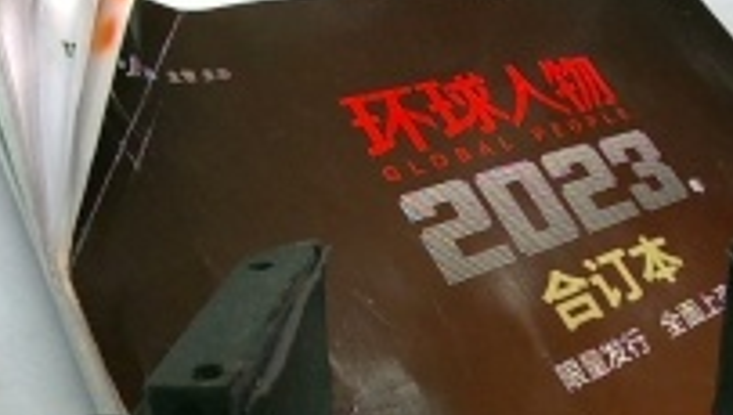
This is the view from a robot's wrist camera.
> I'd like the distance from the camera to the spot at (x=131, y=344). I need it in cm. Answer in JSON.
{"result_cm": 12.9}
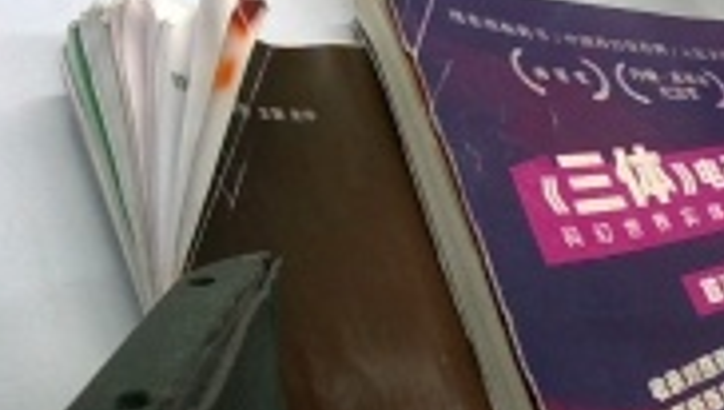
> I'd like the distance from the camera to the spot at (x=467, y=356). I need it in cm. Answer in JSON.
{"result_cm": 16.3}
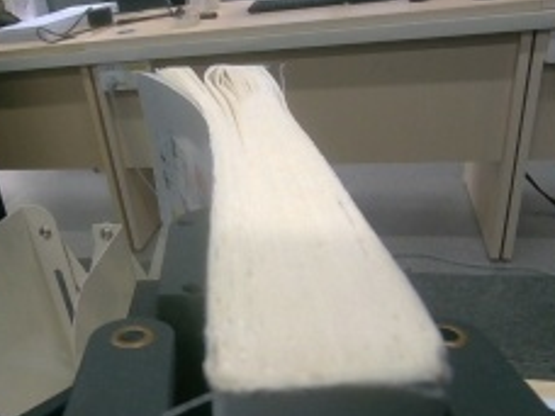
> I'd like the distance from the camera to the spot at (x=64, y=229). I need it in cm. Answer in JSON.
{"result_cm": 200.7}
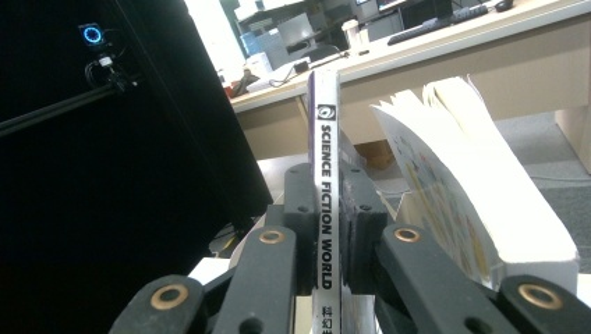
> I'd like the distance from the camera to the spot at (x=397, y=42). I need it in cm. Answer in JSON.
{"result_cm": 149.2}
